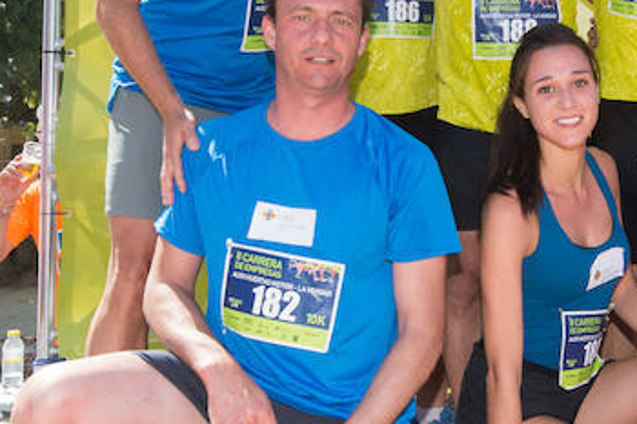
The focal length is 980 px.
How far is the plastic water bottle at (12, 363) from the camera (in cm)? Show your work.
Edges: (12, 328), (12, 391)
Actual size ≈ 25.7 cm
Size in pixels = 391 − 328 = 63 px
Distance from the camera = focal length × actual size ÷ size in pixels = 980 × 25.7 ÷ 63 = 399.8 cm
